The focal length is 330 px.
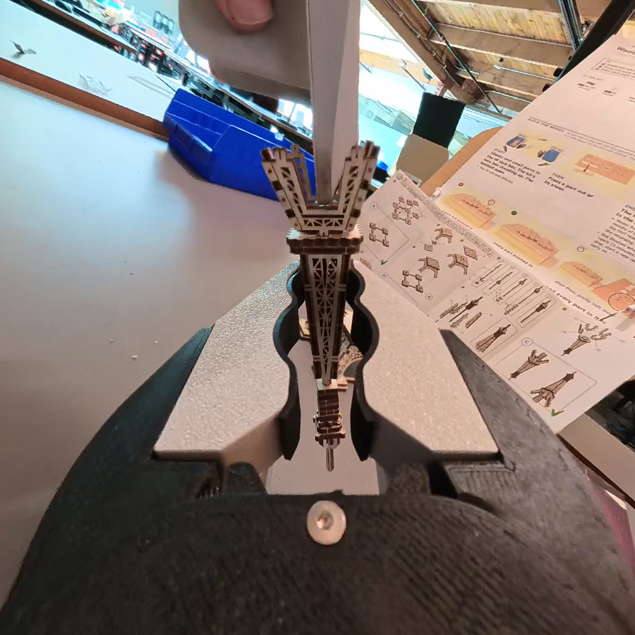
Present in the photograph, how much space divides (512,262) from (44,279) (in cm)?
43.3

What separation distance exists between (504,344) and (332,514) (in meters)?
0.344

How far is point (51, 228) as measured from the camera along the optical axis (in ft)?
0.868

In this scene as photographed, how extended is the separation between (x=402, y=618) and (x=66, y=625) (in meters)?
0.041

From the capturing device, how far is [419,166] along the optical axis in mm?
1950

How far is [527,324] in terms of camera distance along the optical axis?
342mm

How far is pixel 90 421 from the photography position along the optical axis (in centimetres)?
16.6

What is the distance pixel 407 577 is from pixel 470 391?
0.041 m

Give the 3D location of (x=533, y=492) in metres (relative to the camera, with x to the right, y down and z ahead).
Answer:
(0.037, 0.029, 0.059)

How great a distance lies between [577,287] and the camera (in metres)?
0.354

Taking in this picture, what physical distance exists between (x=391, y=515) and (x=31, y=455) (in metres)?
0.160

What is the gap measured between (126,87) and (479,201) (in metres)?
0.878

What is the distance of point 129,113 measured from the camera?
0.616 metres

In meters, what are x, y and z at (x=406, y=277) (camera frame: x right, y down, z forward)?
(0.115, -0.055, 0.415)

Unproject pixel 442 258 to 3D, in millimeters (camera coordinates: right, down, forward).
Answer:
(158, -77, 404)

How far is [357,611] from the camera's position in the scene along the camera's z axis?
1.76 inches

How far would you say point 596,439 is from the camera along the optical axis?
443mm

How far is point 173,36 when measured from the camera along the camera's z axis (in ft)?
15.088
